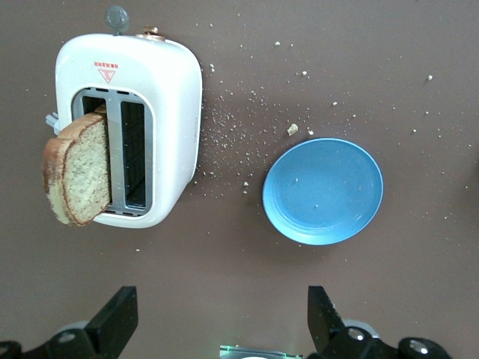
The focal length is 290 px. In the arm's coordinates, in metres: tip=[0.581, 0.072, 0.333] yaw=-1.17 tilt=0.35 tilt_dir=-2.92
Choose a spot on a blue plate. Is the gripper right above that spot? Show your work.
Blue plate: pixel (323, 188)
Spot straight below the gripper: (247, 133)
Error right in the picture: about 0.128 m
Error up in the picture: about -0.097 m
Picture right, in the arm's axes = (cos(yaw), sin(yaw)) = (cos(-1.17), sin(-1.17)) = (0.390, -0.921)
Picture up, in the arm's axes = (-sin(yaw), cos(yaw)) = (0.921, 0.390)
Move = error right * picture right + error up * picture up = 0.128 * (0.390, -0.921) + (-0.097) * (0.921, 0.390) = (-0.039, -0.156) m
Target = tip + move = (0.581, 0.072) + (-0.039, -0.156) = (0.542, -0.084) m
Length of the move = sqrt((-0.039)^2 + (-0.156)^2) = 0.161 m
Lined up (within 0.02 m)? 0.161 >= 0.02, so no
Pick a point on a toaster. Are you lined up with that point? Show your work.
Toaster: pixel (144, 75)
Spot straight below the gripper: (247, 133)
Error right in the picture: about -0.096 m
Error up in the picture: about 0.104 m
Picture right, in the arm's axes = (cos(yaw), sin(yaw)) = (cos(-1.17), sin(-1.17)) = (0.390, -0.921)
Picture up, in the arm's axes = (-sin(yaw), cos(yaw)) = (0.921, 0.390)
Move = error right * picture right + error up * picture up = -0.096 * (0.390, -0.921) + 0.104 * (0.921, 0.390) = (0.058, 0.129) m
Target = tip + move = (0.581, 0.072) + (0.058, 0.129) = (0.639, 0.201) m
Length of the move = sqrt(0.058^2 + 0.129^2) = 0.141 m
Lined up (within 0.02 m)? 0.141 >= 0.02, so no
